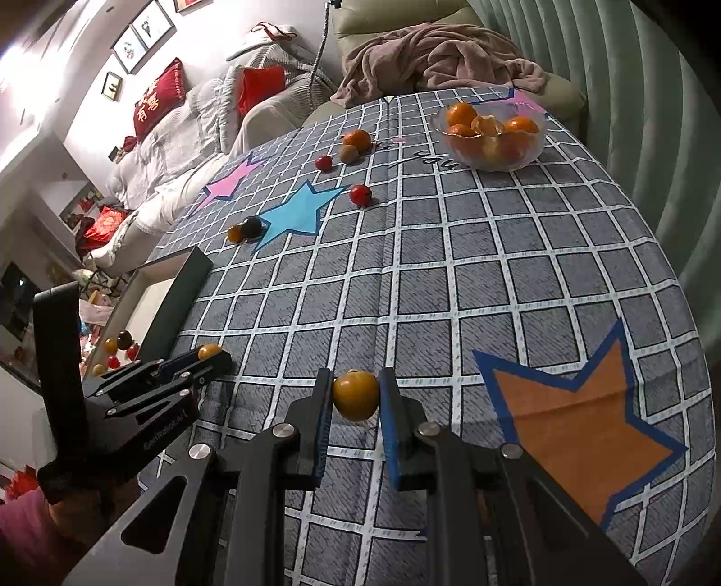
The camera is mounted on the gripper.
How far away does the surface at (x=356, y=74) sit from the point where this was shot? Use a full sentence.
The range from the camera to the surface at (x=356, y=74) is 67.2 centimeters.
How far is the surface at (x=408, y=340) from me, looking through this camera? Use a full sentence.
In this image, the depth of the surface at (x=408, y=340) is roughly 16.6 centimeters.
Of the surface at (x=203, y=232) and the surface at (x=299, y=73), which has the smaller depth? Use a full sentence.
Depth-wise, of the surface at (x=203, y=232) and the surface at (x=299, y=73), the nearer is the surface at (x=203, y=232).
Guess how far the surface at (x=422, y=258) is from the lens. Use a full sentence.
Looking through the camera, the surface at (x=422, y=258) is about 19.8 centimeters away.
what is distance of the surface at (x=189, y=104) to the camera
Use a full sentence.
The distance from the camera to the surface at (x=189, y=104) is 123.9 centimeters.
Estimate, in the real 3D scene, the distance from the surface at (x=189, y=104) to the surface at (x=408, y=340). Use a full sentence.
Between the surface at (x=189, y=104) and the surface at (x=408, y=340), the distance is 210.2 centimeters.
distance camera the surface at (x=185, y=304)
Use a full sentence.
Along the camera's viewing axis, the surface at (x=185, y=304) is 27.8 centimeters out.
